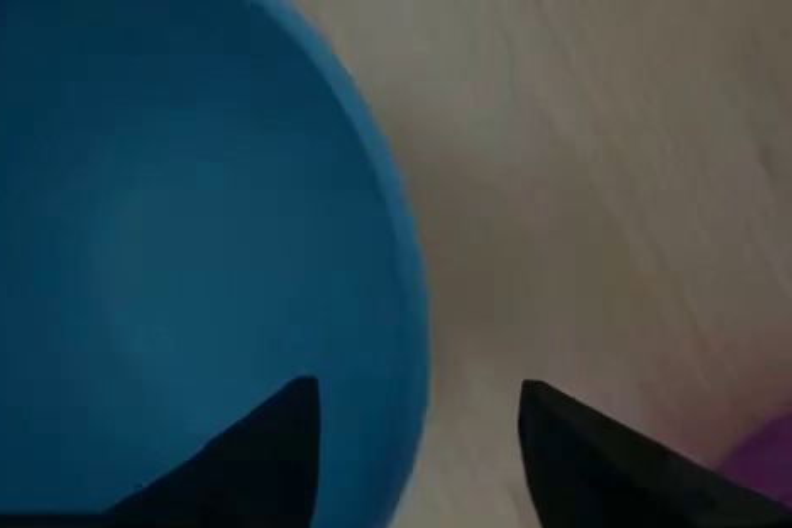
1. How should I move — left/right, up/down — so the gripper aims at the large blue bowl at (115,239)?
Left: 81 millimetres; up: 19 millimetres
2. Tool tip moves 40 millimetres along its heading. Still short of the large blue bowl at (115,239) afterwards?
Yes
